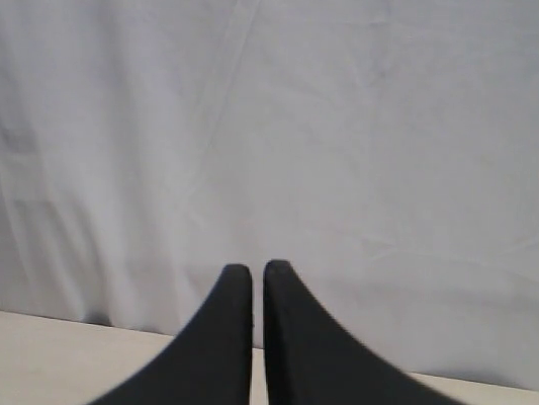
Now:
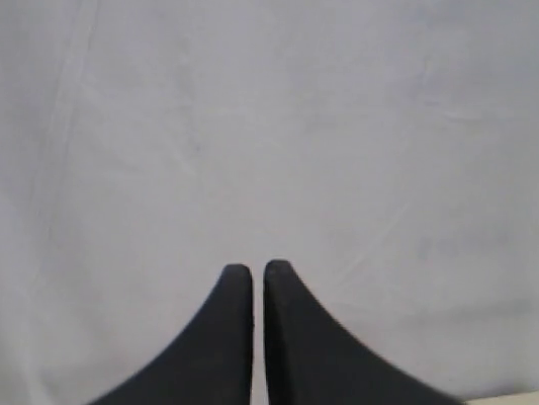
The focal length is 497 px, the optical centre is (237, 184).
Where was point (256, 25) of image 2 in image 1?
out of view
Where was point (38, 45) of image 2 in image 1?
out of view
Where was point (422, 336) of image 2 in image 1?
out of view
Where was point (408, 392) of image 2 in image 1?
on the gripper
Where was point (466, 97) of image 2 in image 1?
out of view
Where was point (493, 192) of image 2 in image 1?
out of view
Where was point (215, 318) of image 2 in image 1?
on the gripper
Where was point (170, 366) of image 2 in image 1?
on the gripper
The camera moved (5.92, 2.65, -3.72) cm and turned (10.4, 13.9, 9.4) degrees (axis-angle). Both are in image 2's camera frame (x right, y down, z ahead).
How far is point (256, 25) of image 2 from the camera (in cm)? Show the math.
In image 1: out of view, so can't triangulate
Estimated depth ≈ 47.1 cm
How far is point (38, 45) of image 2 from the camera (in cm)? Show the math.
In image 1: out of view, so can't triangulate
Estimated depth ≈ 47.5 cm
